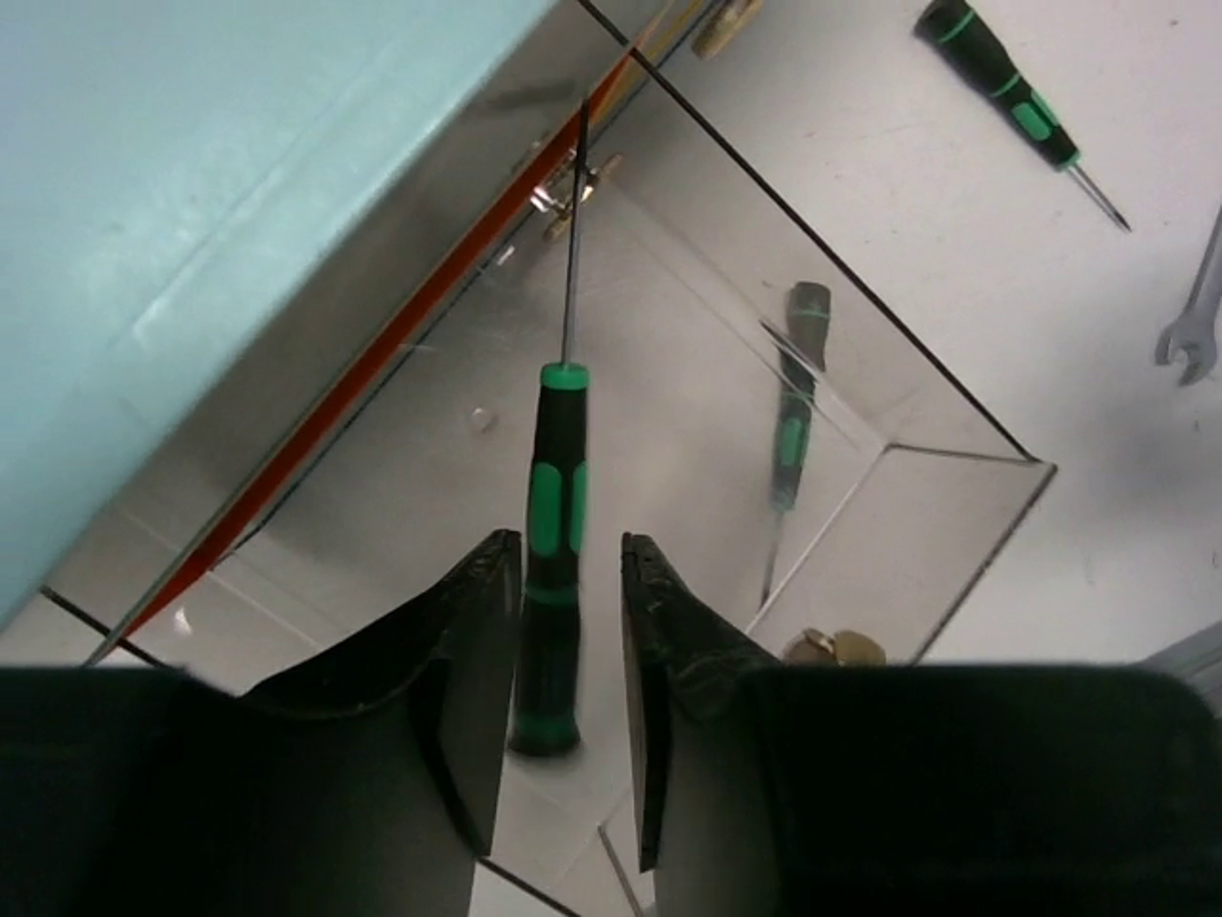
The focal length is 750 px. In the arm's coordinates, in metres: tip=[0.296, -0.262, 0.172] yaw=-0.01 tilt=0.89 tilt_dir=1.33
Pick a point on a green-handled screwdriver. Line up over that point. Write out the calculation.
Green-handled screwdriver: at (974, 46)
Spot straight below the gripper: (558, 543)
Offset right in the picture ≈ 0.209 m
Offset up in the picture ≈ 0.193 m
Picture right, in the arm's axes = (cos(yaw), sin(yaw)) = (cos(-0.01), sin(-0.01)) = (1.000, -0.010)
Picture up, in the arm's axes = (-sin(yaw), cos(yaw)) = (0.010, 1.000)
Move = offset right * picture right + offset up * picture up = 0.209 * (1.000, -0.010) + 0.193 * (0.010, 1.000) = (0.211, 0.191) m
Target = tip + move = (0.296, -0.262) + (0.211, 0.191) = (0.507, -0.071) m
Distance to move = sqrt(0.211^2 + 0.191^2) = 0.285 m
Lined up already (within 0.02 m)? 0.285 >= 0.02, so no
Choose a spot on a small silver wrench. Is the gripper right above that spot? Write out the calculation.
Small silver wrench: at (1190, 335)
Spot straight below the gripper: (558, 543)
Offset right in the picture ≈ 0.351 m
Offset up in the picture ≈ 0.076 m
Picture right, in the arm's axes = (cos(yaw), sin(yaw)) = (cos(-0.01), sin(-0.01)) = (1.000, -0.010)
Picture up, in the arm's axes = (-sin(yaw), cos(yaw)) = (0.010, 1.000)
Move = offset right * picture right + offset up * picture up = 0.351 * (1.000, -0.010) + 0.076 * (0.010, 1.000) = (0.352, 0.072) m
Target = tip + move = (0.296, -0.262) + (0.352, 0.072) = (0.648, -0.190) m
Distance to move = sqrt(0.352^2 + 0.072^2) = 0.359 m
Lined up (within 0.02 m)? 0.359 >= 0.02, so no
